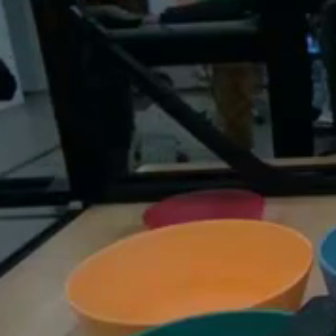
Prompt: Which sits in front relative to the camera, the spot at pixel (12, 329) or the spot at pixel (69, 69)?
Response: The spot at pixel (12, 329).

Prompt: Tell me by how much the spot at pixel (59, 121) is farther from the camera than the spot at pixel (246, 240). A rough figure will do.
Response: 336mm.

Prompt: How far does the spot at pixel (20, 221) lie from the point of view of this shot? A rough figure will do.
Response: 863mm.

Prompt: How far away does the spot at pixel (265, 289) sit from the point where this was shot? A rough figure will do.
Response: 473mm.

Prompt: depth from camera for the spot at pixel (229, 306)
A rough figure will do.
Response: 476mm.

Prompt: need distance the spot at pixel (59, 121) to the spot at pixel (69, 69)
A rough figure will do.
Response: 66mm.

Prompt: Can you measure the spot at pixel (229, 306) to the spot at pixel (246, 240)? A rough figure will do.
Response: 54mm.

